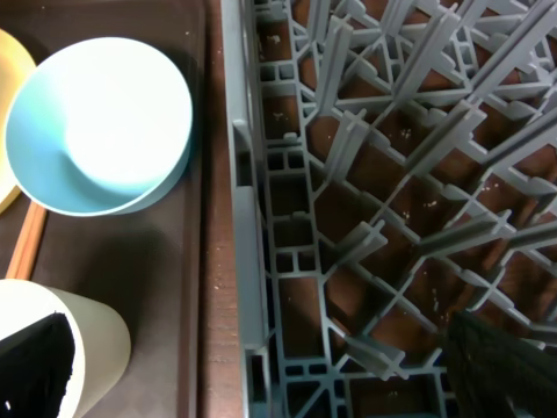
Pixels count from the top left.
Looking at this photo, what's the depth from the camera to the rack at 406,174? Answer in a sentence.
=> It's 0.254 m away.
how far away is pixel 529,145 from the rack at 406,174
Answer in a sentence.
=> It's about 0.067 m.
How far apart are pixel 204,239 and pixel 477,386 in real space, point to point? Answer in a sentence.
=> It comes to 0.192 m.
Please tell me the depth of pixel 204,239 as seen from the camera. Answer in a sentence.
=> It's roughly 0.252 m from the lens.
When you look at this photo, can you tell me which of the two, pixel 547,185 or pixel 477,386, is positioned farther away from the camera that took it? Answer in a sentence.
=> The more distant is pixel 547,185.
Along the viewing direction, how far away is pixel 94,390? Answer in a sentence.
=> That's 0.175 m.
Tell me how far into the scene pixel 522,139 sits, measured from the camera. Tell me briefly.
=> Somewhere near 0.225 m.
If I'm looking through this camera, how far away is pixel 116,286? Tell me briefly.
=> Close to 0.243 m.
